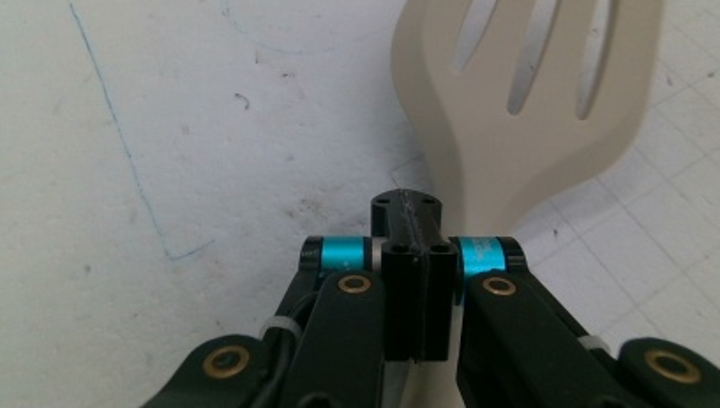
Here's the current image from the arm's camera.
Need the closer of the surface at (276, 324) and the surface at (53, 105) to the camera.
Answer: the surface at (276, 324)
Need the closer of the surface at (285, 59) and the surface at (27, 232) to the camera.
Answer: the surface at (27, 232)
Need the closer of the surface at (588, 271) and the surface at (456, 378) to the camera.
Answer: the surface at (456, 378)
How far into the scene is the surface at (9, 249), counting from the camera? Round it.
Answer: about 4 inches
Distance from the surface at (53, 105) to the surface at (27, 232)? Round it.
Answer: about 2 inches
